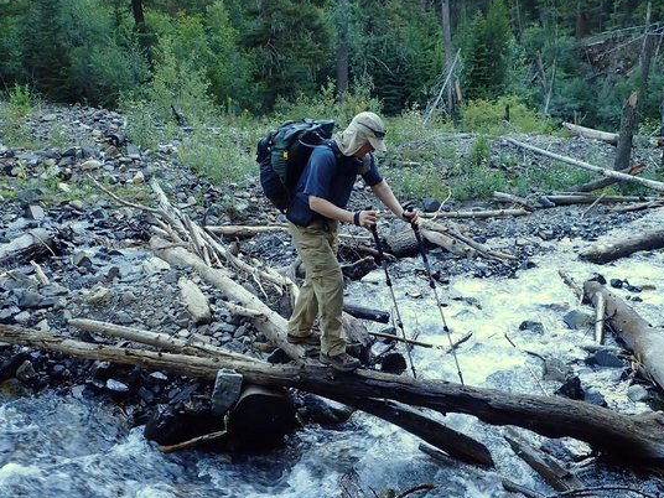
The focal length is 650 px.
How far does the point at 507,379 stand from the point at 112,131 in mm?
10848

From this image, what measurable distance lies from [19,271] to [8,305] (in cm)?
96

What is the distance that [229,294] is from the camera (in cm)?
702

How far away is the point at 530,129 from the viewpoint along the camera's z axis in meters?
20.2

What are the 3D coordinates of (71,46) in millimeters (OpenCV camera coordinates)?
(-10406, -8078, 26199)

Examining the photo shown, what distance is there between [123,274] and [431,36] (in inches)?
1135

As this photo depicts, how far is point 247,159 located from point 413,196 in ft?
11.0

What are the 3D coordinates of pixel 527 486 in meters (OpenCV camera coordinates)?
(1.52, 1.85, 5.03)

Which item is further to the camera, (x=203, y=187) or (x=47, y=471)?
(x=203, y=187)

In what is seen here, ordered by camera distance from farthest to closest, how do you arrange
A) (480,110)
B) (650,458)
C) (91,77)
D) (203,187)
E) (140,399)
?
1. (91,77)
2. (480,110)
3. (203,187)
4. (140,399)
5. (650,458)

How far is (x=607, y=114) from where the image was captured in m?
31.0

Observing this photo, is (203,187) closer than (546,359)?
No

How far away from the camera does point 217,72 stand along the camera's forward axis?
25.3 m

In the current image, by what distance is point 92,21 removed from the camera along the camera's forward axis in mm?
26229

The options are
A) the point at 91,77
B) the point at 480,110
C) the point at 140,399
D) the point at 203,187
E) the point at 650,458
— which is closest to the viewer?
the point at 650,458

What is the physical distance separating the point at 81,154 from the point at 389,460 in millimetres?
9398

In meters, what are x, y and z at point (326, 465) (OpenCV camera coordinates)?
(-0.05, 1.81, 5.43)

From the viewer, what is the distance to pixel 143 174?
473 inches

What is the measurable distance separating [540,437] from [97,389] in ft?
13.4

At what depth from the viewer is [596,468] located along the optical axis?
519 cm

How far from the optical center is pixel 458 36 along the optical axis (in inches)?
1298

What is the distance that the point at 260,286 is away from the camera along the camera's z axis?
24.2 ft

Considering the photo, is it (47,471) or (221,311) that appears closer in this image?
(47,471)
